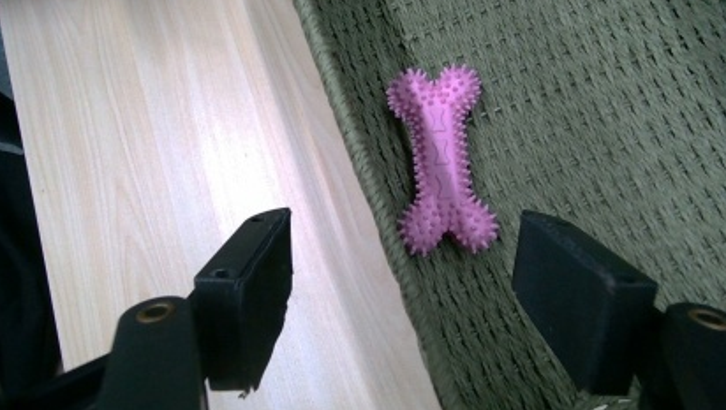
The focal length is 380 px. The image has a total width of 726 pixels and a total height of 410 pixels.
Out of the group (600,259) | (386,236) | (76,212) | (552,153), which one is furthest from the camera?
(76,212)

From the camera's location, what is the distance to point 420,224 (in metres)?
0.222

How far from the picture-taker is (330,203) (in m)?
0.264

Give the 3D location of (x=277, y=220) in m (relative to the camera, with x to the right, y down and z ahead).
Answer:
(-0.021, 0.004, 0.094)

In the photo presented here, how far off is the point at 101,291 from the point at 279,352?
0.141m

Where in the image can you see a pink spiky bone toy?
[443, 162]

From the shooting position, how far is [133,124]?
29.7 cm

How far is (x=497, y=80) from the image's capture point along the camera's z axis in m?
0.261

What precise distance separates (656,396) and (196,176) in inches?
11.14

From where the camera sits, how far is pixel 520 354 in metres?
0.230

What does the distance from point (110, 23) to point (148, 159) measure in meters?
0.128

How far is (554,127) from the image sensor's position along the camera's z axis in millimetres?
250

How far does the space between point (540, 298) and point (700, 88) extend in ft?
0.829

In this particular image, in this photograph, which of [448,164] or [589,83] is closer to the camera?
[448,164]

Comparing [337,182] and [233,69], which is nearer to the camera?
[337,182]

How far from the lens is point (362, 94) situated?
270mm

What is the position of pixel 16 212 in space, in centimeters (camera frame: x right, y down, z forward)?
(-33.5, 0.7, 37.0)

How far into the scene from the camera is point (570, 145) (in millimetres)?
247
